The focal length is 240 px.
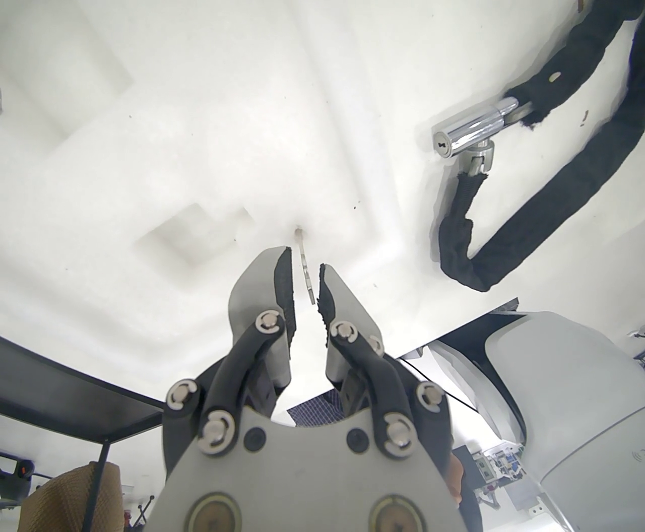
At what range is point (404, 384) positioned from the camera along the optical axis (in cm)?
7.6

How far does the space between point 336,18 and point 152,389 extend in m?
0.338

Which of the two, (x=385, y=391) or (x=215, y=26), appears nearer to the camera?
(x=385, y=391)

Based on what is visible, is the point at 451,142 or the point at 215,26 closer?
the point at 215,26

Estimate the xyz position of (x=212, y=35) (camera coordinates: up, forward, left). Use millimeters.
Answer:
(103, 99, 42)

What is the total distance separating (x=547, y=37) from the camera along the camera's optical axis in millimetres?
123

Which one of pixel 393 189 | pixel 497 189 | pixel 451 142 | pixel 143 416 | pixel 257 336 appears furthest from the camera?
pixel 143 416

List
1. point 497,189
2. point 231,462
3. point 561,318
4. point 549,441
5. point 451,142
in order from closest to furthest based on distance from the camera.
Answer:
point 231,462 < point 451,142 < point 497,189 < point 549,441 < point 561,318

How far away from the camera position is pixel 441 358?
0.640 meters

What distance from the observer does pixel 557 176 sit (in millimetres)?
188

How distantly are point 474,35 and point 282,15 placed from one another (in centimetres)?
10.4

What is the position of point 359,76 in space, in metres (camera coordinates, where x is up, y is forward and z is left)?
(0.101, 0.122, -0.027)

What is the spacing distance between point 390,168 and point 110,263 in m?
0.173

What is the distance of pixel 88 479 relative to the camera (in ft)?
2.310

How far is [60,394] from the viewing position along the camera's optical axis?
559 millimetres

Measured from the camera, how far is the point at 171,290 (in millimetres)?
143

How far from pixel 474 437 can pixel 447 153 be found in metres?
6.278

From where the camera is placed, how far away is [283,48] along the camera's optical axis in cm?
10.8

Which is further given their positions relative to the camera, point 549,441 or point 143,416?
point 143,416

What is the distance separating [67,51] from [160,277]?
109mm

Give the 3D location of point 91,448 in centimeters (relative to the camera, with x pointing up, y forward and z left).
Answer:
(-129.1, 158.3, 156.6)

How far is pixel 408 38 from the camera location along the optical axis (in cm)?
11.5

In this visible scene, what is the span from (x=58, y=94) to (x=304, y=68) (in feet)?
0.367
